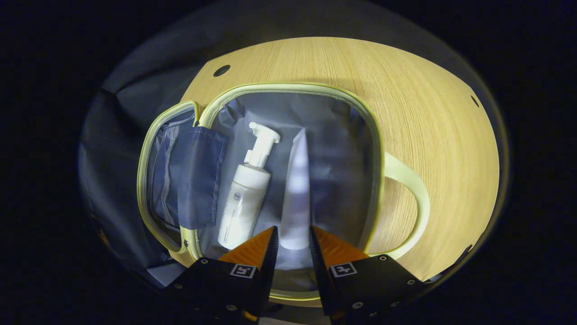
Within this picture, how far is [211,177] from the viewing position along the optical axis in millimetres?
182

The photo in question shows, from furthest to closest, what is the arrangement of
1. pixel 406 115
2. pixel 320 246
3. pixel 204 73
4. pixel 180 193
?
pixel 204 73 > pixel 406 115 > pixel 180 193 > pixel 320 246

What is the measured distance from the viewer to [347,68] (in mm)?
219

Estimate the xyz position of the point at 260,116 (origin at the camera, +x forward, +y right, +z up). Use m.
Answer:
(0.204, -0.044, 0.086)

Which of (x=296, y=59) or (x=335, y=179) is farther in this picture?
(x=296, y=59)

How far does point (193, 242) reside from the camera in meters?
0.141

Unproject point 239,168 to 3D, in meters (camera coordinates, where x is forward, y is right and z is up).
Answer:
(0.167, -0.059, -0.002)

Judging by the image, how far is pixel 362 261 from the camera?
63 mm

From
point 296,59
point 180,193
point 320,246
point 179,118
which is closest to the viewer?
point 320,246

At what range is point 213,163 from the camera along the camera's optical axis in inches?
7.26

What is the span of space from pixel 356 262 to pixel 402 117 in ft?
0.858

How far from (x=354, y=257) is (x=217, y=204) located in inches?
7.57

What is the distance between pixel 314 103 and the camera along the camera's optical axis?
162 millimetres

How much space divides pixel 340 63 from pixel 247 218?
0.372 meters

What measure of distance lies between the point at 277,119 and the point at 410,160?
22.5 centimetres

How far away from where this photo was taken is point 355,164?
0.159m

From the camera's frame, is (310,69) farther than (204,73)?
No

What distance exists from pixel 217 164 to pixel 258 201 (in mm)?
87

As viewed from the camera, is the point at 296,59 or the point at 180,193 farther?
the point at 296,59

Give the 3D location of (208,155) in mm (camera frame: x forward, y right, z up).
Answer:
(175, -109, 17)

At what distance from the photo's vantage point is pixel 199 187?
6.38 inches

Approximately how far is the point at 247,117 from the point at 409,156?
26.8 cm

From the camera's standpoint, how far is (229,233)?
0.521ft
